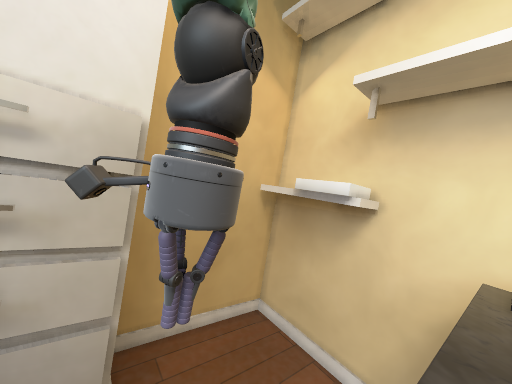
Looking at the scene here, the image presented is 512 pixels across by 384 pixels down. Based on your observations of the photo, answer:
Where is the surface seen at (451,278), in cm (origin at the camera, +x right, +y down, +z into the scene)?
(78.6, 34.8, 86.0)

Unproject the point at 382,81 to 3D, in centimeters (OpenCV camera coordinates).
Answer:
(54.5, -47.6, 92.1)

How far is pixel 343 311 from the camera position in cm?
117.6

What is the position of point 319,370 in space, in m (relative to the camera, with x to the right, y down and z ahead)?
(0.351, 0.987, 1.183)

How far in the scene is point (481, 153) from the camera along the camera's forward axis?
835 millimetres

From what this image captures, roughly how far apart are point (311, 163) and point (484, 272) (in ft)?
3.116

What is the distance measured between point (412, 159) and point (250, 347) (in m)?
1.347

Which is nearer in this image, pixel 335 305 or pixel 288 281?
pixel 335 305

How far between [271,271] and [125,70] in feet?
4.830

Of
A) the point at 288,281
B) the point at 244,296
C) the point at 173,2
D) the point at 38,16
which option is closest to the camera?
the point at 173,2

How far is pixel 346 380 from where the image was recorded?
1108mm

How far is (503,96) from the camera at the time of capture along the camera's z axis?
0.807 meters

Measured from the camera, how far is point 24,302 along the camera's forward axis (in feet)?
2.164

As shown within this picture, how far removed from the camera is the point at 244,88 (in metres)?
0.174

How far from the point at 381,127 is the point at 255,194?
33.94 inches

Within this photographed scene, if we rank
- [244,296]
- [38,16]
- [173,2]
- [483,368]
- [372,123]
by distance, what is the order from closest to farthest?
[173,2] < [483,368] < [38,16] < [372,123] < [244,296]

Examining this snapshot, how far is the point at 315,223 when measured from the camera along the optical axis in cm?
137.7

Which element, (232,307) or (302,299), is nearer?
(302,299)

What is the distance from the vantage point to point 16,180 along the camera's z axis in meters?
0.619

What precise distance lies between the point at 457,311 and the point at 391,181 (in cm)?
57.9

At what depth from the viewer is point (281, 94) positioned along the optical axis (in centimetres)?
158.1

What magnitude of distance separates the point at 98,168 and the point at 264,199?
142.6cm

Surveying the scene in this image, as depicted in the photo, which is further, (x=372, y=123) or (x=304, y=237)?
(x=304, y=237)
